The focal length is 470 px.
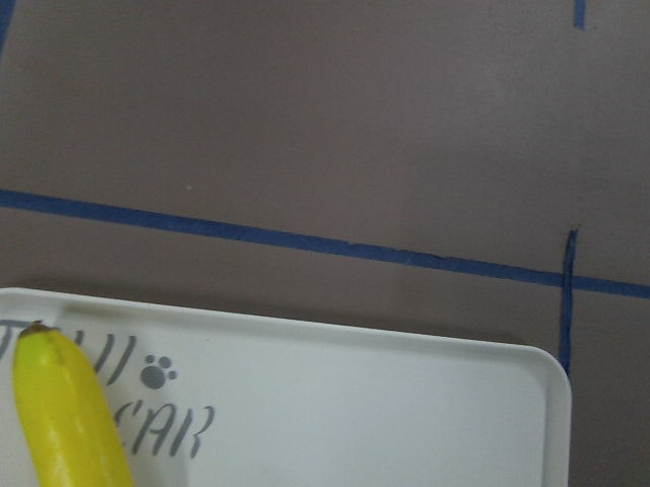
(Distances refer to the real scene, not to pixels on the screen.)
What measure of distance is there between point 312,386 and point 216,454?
0.068 meters

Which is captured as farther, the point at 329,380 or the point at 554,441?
the point at 554,441

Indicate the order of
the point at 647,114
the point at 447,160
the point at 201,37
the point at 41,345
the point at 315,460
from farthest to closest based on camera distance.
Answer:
1. the point at 647,114
2. the point at 447,160
3. the point at 201,37
4. the point at 315,460
5. the point at 41,345

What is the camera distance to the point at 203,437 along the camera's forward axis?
27.6cm

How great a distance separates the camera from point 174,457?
27.0 centimetres

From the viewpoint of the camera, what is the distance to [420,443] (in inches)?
11.95

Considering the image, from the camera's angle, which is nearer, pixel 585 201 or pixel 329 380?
pixel 329 380

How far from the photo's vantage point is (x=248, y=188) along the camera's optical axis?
305 millimetres

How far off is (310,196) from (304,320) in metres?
0.081

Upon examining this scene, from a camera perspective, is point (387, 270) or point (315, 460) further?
point (387, 270)

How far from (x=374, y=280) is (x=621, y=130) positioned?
24.2 centimetres

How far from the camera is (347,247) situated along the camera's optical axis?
1.031 ft

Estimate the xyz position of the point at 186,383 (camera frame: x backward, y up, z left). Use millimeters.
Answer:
(-278, -81, 82)

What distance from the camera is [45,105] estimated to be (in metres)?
0.285

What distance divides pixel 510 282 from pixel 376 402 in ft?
0.421

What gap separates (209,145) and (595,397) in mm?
322

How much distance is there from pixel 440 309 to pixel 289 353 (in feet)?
0.350

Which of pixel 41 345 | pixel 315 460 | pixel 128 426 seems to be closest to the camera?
pixel 41 345

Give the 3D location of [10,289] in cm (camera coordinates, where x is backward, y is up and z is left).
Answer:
(-25.6, -2.4, 17.1)

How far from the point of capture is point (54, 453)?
0.224 meters

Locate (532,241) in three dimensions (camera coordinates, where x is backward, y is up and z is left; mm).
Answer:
(-345, 3, -151)

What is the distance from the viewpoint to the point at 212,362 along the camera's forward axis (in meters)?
0.283

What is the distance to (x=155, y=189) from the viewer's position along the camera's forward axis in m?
0.293
